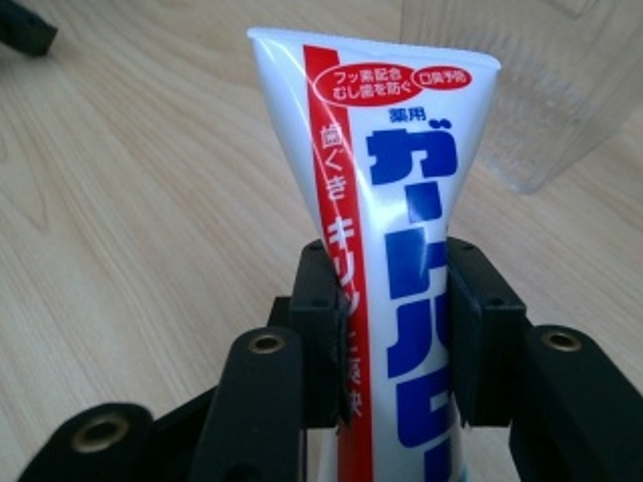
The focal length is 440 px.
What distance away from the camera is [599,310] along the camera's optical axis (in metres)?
0.177

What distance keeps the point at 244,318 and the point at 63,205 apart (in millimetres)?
102

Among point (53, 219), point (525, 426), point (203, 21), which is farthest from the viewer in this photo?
point (203, 21)

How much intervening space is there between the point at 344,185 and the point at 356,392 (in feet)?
0.130

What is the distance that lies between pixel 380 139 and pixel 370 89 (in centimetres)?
1.0

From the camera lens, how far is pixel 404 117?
0.275 feet

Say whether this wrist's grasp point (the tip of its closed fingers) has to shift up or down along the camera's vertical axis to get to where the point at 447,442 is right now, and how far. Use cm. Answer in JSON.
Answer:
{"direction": "down", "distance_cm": 3.1}

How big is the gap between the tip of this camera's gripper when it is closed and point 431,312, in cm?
2.9

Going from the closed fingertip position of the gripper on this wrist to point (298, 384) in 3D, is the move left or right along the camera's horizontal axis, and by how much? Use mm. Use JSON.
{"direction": "left", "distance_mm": 20}

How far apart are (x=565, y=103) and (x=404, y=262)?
0.117 metres

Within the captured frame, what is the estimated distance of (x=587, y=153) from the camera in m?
0.216

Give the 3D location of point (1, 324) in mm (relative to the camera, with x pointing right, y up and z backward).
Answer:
(-126, -33, -179)

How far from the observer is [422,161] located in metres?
0.083

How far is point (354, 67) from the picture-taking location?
0.279 ft

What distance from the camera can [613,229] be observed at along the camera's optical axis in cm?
19.5

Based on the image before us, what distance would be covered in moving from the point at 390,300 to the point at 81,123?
0.212m

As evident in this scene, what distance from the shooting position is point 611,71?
0.139 m

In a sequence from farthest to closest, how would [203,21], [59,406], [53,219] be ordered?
1. [203,21]
2. [53,219]
3. [59,406]

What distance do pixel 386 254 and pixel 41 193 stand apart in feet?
0.626

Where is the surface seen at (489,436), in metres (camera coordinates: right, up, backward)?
(0.061, -0.071, -0.154)

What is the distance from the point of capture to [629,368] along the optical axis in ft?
0.540

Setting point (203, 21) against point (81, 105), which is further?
point (203, 21)

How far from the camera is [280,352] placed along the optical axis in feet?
0.222

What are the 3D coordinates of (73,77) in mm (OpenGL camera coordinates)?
(-135, 89, -245)

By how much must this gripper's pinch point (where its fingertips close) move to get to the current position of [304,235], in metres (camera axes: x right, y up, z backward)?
(-0.024, 0.011, -0.085)

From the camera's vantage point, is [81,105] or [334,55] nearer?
[334,55]
